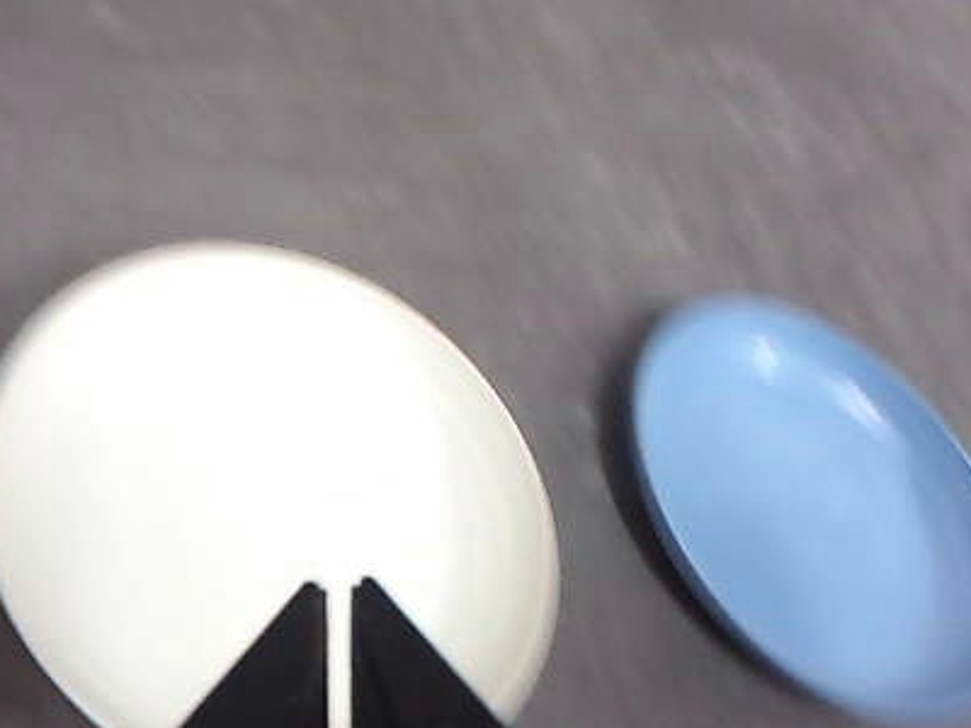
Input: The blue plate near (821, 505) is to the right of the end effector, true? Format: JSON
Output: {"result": true}
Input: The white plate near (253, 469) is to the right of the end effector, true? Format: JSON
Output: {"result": false}
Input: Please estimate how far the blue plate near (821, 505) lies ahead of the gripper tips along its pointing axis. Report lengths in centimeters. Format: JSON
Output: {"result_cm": 33.7}
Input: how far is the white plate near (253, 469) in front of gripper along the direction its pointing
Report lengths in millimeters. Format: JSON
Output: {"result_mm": 247}
